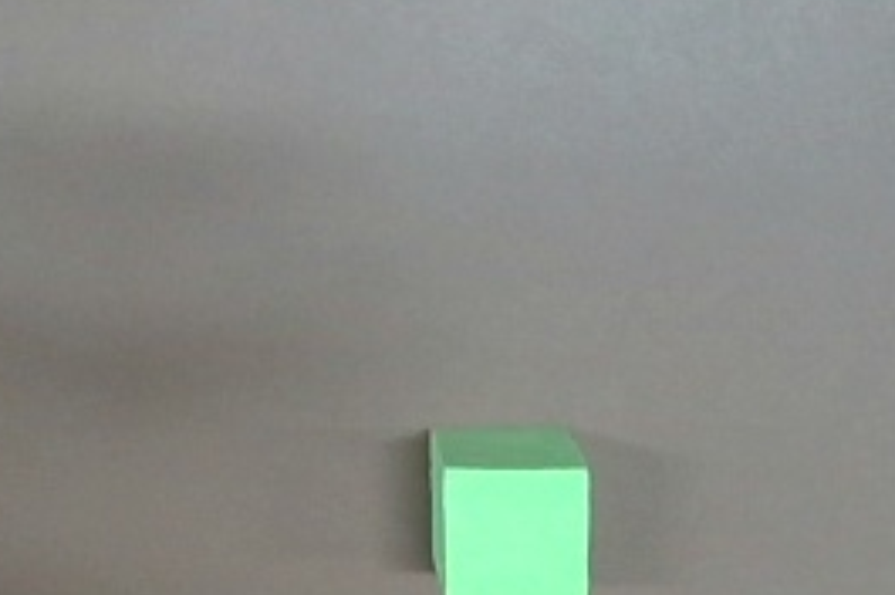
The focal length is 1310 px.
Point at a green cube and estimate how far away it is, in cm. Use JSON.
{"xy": [511, 491], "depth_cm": 52.9}
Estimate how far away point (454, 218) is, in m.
0.571
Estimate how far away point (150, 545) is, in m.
0.597
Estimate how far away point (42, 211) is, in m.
0.576
